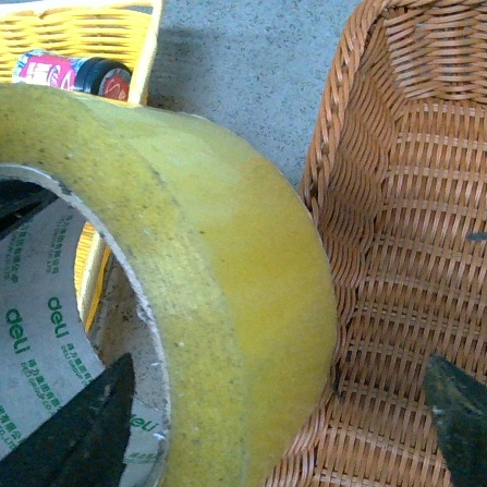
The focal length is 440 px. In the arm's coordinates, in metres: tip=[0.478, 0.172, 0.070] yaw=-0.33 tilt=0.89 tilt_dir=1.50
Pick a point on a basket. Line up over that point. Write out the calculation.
Basket: pixel (452, 218)
Going straight down, the gripper lands at: (268, 363)
Offset right in the picture ≈ 0.075 m
Offset up in the picture ≈ 0.095 m
Picture right, in the arm's axes = (cos(yaw), sin(yaw)) = (cos(-0.33), sin(-0.33)) = (0.946, -0.324)
Picture up, in the arm's axes = (-sin(yaw), cos(yaw)) = (0.324, 0.946)
Move = offset right × picture right + offset up × picture up = 0.075 × (0.946, -0.324) + 0.095 × (0.324, 0.946) = (0.102, 0.066) m
Goal = tip + move = (0.478, 0.172) + (0.102, 0.066) = (0.580, 0.238) m
Distance to move = √(0.102² + 0.066²) = 0.121 m
Already lined up (within 0.02 m)? 0.121 ≥ 0.02, so no
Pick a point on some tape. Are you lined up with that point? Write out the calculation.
Tape: pixel (214, 239)
Going straight down, the gripper lands at: (268, 363)
Offset right in the picture ≈ -0.002 m
Offset up in the picture ≈ 0.017 m
Picture right, in the arm's axes = (cos(yaw), sin(yaw)) = (cos(-0.33), sin(-0.33)) = (0.946, -0.324)
Picture up, in the arm's axes = (-sin(yaw), cos(yaw)) = (0.324, 0.946)
Move = offset right × picture right + offset up × picture up = -0.002 × (0.946, -0.324) + 0.017 × (0.324, 0.946) = (0.004, 0.017) m
Goal = tip + move = (0.478, 0.172) + (0.004, 0.017) = (0.482, 0.189) m
Distance to move = √(0.004² + 0.017²) = 0.017 m
Lined up (within 0.02 m)? 0.017 < 0.02, so yes
